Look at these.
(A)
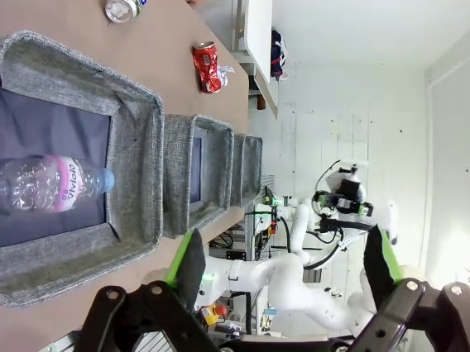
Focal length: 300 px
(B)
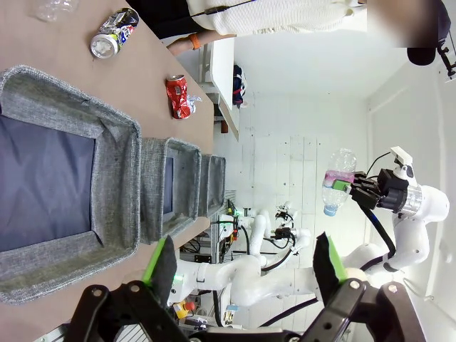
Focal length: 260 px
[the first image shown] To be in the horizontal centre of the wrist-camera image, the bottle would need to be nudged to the right.
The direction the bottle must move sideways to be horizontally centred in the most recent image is left.
